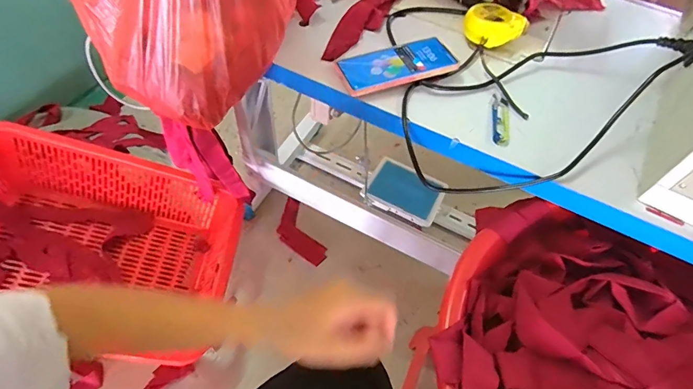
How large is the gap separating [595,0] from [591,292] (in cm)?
53.0

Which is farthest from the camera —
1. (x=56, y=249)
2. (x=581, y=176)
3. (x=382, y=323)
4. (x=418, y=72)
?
(x=56, y=249)

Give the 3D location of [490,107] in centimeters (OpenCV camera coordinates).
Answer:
(20.1, -12.2, 57.5)

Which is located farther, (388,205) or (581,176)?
(388,205)

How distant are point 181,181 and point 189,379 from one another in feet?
1.685

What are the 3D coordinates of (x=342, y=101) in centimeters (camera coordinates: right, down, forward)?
(-0.6, -13.1, 58.2)

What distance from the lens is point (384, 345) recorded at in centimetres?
41.0

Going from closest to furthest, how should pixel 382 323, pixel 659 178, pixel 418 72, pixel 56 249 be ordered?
pixel 382 323 < pixel 659 178 < pixel 418 72 < pixel 56 249

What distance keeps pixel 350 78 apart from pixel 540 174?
0.929 feet

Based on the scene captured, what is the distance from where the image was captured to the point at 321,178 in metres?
1.409

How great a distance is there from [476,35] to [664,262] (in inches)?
17.74

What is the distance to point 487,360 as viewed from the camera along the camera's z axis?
0.461 metres

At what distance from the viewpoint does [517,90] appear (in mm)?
595

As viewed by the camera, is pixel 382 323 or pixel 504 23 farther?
pixel 504 23

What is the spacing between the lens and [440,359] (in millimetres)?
454

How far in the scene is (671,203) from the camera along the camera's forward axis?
479mm

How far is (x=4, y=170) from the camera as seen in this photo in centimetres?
100.1

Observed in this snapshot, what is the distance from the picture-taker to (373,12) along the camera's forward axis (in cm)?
66.6

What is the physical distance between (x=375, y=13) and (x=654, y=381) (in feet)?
2.086

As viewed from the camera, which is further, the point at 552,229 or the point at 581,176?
the point at 552,229

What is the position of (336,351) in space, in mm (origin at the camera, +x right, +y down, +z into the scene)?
(-10, 155, 406)

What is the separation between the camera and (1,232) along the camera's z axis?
1023 mm

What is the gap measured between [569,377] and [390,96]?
16.96 inches
